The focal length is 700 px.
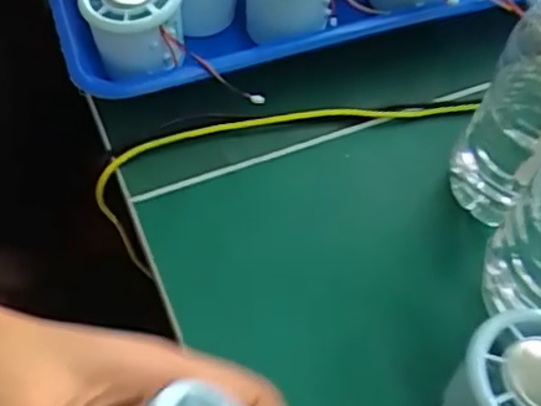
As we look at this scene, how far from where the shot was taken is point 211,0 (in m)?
0.41

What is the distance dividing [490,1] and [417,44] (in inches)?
1.99

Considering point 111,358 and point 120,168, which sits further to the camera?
point 120,168

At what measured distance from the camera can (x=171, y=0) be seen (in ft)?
1.19

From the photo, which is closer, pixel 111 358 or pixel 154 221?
pixel 111 358

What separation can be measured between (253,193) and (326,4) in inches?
4.67

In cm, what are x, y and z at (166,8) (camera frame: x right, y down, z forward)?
(-5.4, -10.3, 35.9)

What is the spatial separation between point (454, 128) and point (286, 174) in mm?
103

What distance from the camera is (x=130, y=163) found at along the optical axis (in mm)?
384

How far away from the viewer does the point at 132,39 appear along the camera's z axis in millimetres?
368

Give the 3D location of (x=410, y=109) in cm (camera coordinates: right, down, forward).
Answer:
(8.2, -5.5, 41.7)

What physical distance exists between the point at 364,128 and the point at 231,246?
10.4cm

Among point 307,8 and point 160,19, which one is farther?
point 307,8

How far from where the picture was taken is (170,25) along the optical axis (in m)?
0.38

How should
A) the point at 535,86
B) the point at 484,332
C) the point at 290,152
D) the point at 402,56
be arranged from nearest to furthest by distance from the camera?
the point at 484,332
the point at 535,86
the point at 290,152
the point at 402,56

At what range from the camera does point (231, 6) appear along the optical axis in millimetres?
418

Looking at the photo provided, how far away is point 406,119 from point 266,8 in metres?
0.10

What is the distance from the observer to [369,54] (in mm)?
463

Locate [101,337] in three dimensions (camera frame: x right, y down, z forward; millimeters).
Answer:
(-62, 49, 257)

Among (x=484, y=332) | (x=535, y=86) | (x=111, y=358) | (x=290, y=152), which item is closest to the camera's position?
(x=111, y=358)

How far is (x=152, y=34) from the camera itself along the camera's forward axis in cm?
36.7

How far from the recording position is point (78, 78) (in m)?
0.38

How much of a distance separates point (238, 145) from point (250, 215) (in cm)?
4.2
